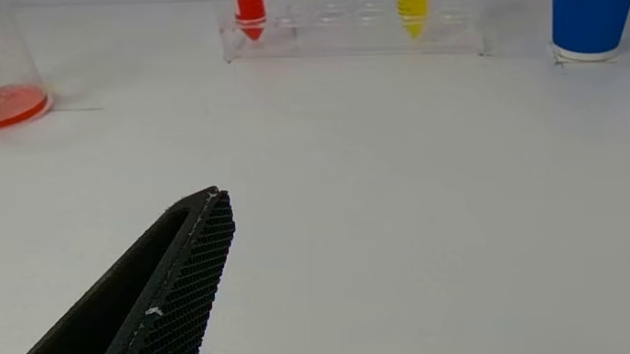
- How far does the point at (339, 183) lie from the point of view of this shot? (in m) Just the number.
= 0.390
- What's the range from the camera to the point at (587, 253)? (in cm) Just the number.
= 30.5
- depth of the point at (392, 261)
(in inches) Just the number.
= 12.7
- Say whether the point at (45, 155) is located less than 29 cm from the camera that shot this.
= No.
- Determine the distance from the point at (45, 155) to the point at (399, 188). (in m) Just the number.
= 0.259
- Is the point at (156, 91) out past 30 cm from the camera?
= Yes.
